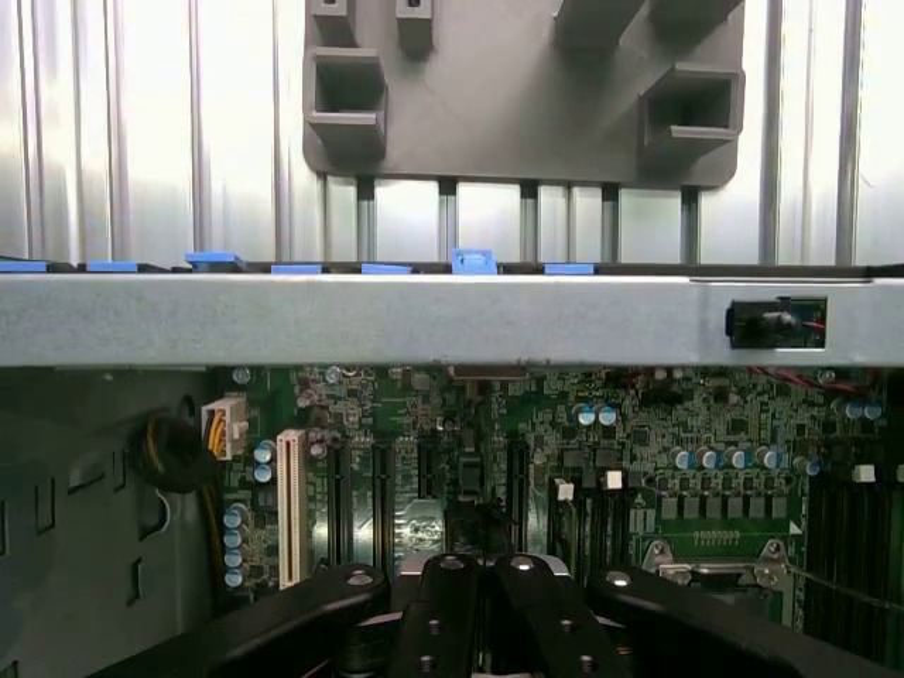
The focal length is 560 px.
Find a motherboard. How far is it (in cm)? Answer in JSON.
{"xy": [675, 472], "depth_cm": 25.8}
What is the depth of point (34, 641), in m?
0.148
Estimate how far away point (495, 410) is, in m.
0.256
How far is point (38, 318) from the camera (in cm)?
10.1
